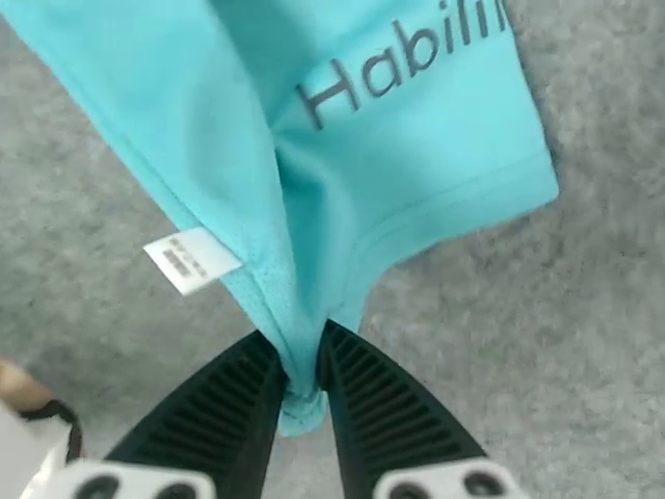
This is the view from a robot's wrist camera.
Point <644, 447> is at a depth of 9.8 inches.
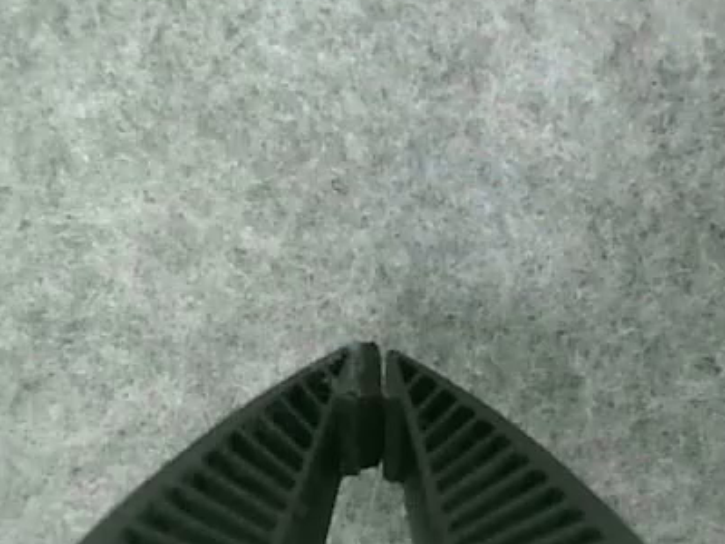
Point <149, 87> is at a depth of 5.6 inches.
